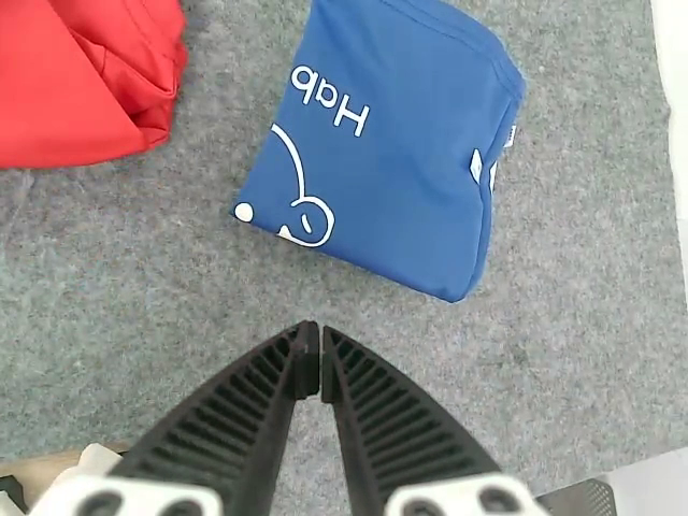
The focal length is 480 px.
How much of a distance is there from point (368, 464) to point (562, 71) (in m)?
0.397

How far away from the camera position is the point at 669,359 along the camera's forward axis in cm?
42.0

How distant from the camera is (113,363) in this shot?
0.249 meters

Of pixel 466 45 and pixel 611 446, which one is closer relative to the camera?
pixel 466 45

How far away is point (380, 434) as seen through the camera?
0.304 feet

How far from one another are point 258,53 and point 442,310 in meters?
0.201

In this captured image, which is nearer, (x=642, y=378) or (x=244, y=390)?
(x=244, y=390)

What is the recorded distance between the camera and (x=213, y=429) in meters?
0.089

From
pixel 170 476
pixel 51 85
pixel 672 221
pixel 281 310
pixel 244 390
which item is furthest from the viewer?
pixel 672 221

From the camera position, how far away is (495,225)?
35.5cm

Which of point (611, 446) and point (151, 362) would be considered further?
point (611, 446)

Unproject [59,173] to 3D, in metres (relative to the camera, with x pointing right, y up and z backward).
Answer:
(-0.148, 0.043, -0.245)

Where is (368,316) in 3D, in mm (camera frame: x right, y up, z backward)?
(9, -37, -309)

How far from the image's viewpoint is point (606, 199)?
15.89 inches

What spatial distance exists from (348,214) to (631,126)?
0.302 m

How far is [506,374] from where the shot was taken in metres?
0.349

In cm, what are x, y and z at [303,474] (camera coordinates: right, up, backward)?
(-3.0, -12.6, -28.5)

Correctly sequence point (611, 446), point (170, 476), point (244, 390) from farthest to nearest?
point (611, 446) > point (244, 390) > point (170, 476)

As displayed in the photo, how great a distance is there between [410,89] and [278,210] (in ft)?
0.343

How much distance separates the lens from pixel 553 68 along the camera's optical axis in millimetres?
389

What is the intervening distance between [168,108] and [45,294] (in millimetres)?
112

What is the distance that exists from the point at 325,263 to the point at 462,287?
0.276 feet

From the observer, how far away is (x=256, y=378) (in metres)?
0.109
